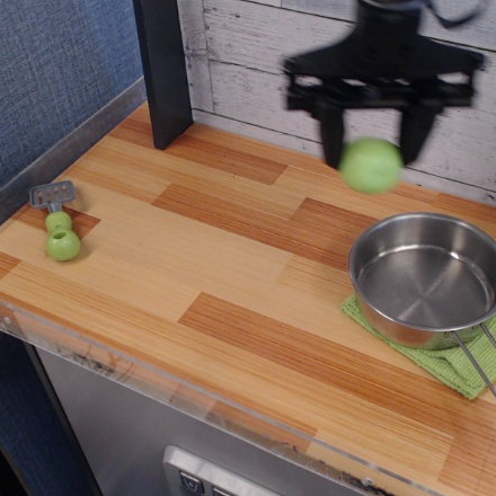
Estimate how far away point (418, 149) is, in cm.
39.0
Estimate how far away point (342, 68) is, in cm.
35.4
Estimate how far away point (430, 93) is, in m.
0.364
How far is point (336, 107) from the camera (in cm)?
36.3
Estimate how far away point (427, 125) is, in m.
0.374
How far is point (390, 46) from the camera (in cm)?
33.6
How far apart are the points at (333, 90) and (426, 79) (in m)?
0.050
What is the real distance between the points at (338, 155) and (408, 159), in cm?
4.1
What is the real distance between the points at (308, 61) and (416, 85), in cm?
6.2
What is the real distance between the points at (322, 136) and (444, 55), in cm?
7.7
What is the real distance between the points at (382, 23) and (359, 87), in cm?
5.1
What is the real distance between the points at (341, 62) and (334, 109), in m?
0.024
